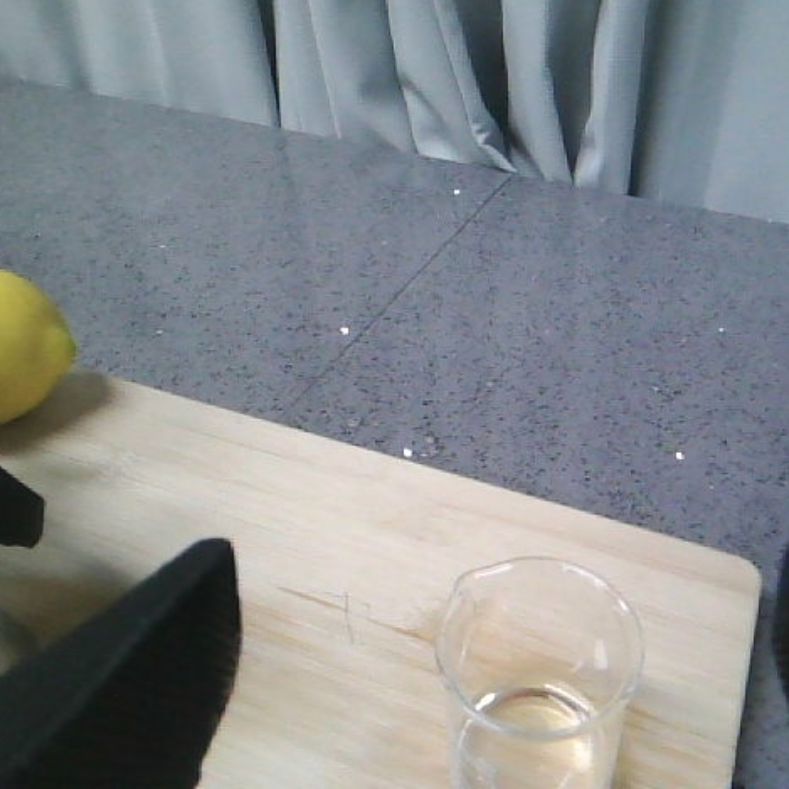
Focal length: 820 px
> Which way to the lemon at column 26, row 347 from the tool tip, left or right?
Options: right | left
left
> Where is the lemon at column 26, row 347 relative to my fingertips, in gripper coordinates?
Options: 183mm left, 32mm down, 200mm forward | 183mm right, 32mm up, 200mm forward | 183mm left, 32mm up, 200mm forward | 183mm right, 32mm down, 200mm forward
183mm left, 32mm down, 200mm forward
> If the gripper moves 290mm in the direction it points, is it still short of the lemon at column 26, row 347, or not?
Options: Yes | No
No
